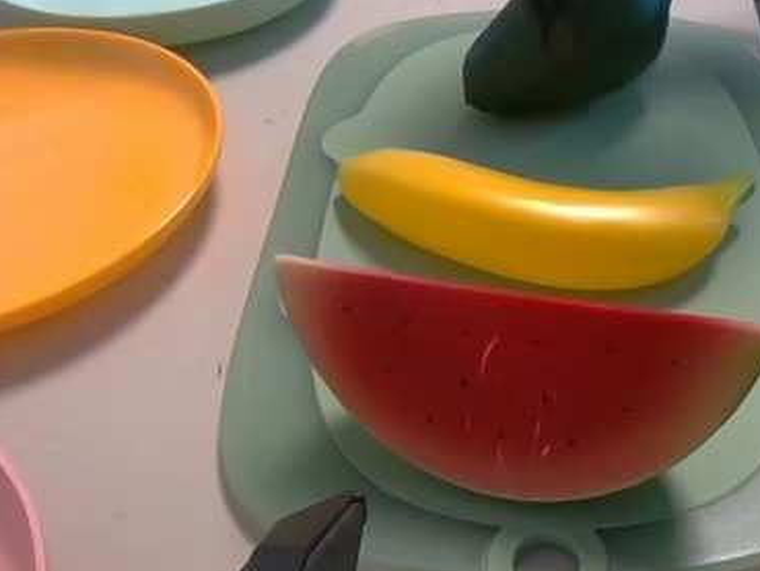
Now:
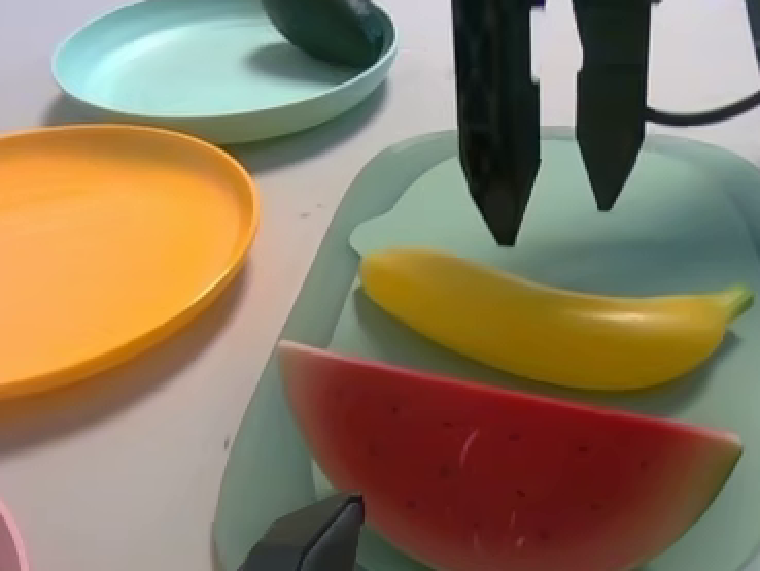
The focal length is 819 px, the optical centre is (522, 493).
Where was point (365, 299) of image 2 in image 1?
[348, 208]
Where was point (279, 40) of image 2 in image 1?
out of view
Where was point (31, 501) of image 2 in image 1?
[22, 444]
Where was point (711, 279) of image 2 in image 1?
[706, 167]
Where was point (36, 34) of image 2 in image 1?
out of view
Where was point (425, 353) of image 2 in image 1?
[417, 262]
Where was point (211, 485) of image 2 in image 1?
[209, 414]
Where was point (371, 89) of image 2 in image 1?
out of view
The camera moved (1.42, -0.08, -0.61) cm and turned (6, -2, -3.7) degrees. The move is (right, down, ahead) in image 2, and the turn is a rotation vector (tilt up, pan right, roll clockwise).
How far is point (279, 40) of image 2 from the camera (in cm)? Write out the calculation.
In image 1: out of view, so can't triangulate
Estimated depth ~ 52.7 cm
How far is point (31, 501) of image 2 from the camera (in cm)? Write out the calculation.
In image 1: (22, 444)
Lens distortion: small
Corrected for the turn = (22, 444) rotated by (-6, 2, 3.7) degrees = (63, 499)
Disparity in x = 63 - 31 = 32 px
Pixels from centre = 63 - 522 = -459 px
Depth = (focal length * move right - pixels from centre * move ahead) / disparity = (819 * 1.42 - (-459) * (-0.61)) / 32 = (1162.98 - 279.99) / 32 = 882.99 / 32 = 27.6 cm
